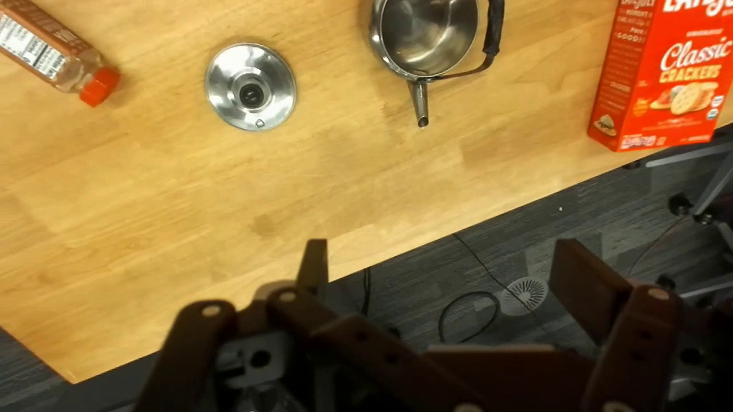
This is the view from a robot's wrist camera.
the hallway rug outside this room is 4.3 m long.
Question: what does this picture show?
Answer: a wooden table seen from above with a small metal kettle, a round metal lid, a bottle and a red cracker box, with dark gripper parts along the bottom.

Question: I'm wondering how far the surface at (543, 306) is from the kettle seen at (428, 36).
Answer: approx. 167.9 cm

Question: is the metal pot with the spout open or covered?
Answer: it's open, with nothing covering the top.

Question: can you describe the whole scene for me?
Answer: a light wooden tabletop holds a bottle with an orange-red cap, a shiny round lid with a dark knob, an open metal kettle and a red box of crackers. dark gripper parts fill much of the bottom of the view. past the table edge there's a dark grey floor with a black cable and a round vent-like disc.

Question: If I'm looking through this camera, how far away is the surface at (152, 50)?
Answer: approx. 42.9 cm

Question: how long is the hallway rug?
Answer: 4.3 m

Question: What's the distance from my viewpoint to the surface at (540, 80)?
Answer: approx. 52.2 cm

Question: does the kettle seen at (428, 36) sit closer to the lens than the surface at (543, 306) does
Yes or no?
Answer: yes

